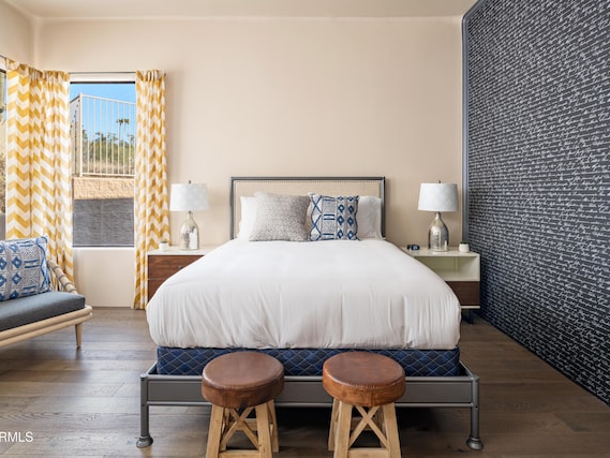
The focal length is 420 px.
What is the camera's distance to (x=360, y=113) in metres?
4.27

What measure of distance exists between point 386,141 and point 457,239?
4.08 feet

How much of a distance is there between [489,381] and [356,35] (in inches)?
132

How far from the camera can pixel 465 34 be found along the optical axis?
4.18 m

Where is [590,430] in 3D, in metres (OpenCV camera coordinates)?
(1.37, 0.97, 2.05)

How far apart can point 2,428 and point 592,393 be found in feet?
10.3

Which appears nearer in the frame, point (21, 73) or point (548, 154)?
point (548, 154)

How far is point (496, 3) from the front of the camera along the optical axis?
3608 mm

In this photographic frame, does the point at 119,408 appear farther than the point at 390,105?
No

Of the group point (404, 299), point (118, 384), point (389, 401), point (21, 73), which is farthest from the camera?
point (21, 73)

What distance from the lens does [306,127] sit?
4.28m

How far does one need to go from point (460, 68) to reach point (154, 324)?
384 cm

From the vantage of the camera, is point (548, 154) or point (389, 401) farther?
point (548, 154)

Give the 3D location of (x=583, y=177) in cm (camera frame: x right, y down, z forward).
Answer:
(164, -30, 251)

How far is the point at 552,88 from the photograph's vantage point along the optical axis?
111 inches

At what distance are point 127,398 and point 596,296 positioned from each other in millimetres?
2702

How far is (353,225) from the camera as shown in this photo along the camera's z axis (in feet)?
12.0

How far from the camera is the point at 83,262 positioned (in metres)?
4.31

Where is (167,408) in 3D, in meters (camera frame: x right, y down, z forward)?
(-0.73, 0.96, 2.24)

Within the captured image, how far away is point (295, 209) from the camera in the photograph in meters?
3.64

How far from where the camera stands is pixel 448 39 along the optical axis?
426cm

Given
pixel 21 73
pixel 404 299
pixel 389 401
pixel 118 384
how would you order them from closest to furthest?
pixel 389 401 → pixel 404 299 → pixel 118 384 → pixel 21 73

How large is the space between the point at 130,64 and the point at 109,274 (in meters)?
2.14
